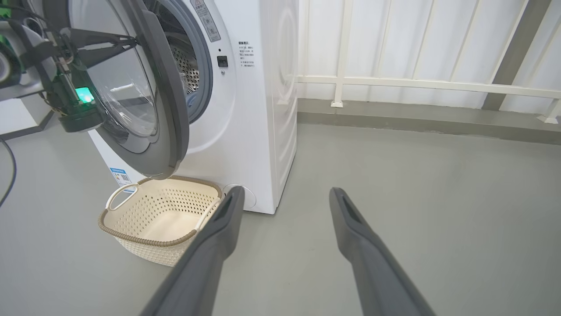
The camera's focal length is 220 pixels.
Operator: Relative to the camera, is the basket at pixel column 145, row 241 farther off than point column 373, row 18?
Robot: No.
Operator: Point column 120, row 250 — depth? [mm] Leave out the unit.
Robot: 579
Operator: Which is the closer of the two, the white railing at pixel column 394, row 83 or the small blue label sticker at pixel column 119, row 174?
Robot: small blue label sticker
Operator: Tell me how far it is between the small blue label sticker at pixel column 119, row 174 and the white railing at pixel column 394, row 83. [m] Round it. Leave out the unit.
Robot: 1.24
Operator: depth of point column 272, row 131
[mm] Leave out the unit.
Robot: 519
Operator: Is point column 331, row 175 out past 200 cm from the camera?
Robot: No.
